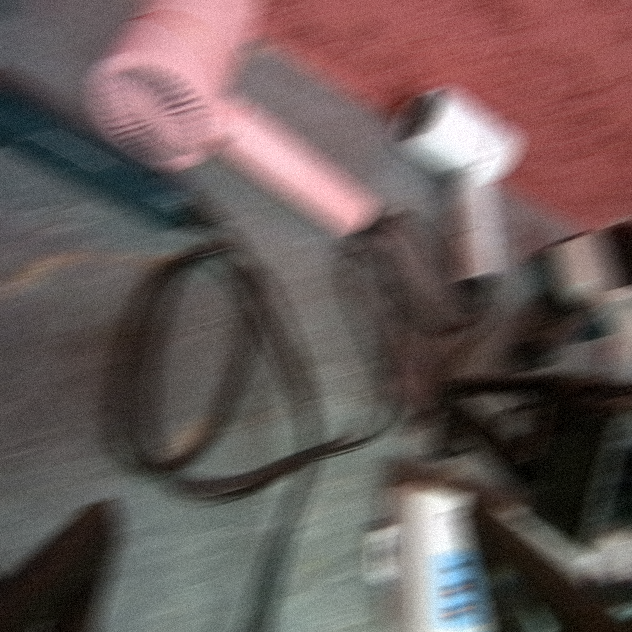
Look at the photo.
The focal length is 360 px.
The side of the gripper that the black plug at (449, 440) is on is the right.
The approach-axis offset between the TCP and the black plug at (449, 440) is 13.3 cm.
